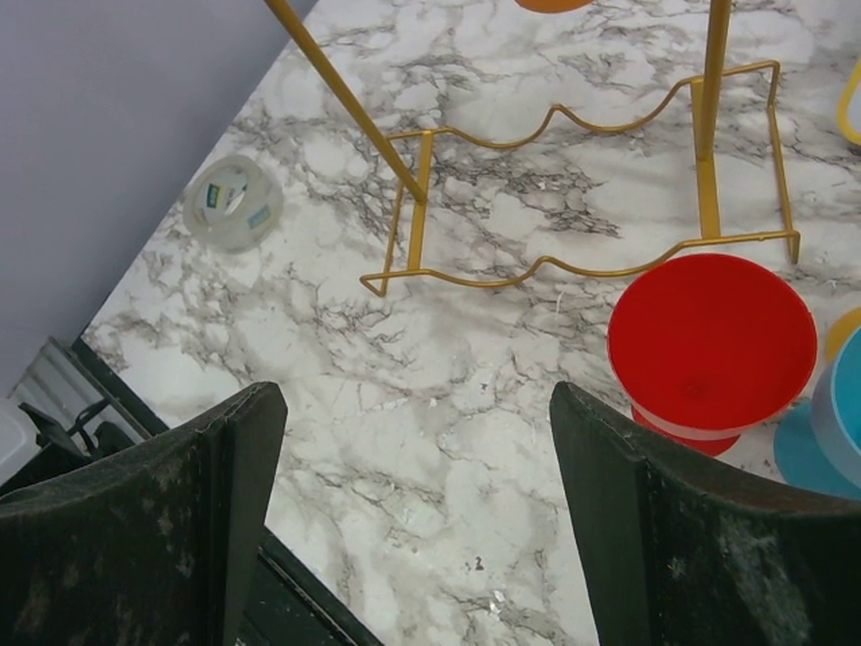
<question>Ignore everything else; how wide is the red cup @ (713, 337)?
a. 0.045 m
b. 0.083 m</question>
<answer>b. 0.083 m</answer>
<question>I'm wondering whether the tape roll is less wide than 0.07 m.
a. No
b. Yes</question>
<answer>a. No</answer>
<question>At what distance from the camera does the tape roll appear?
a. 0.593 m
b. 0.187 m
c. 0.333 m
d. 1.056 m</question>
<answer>a. 0.593 m</answer>
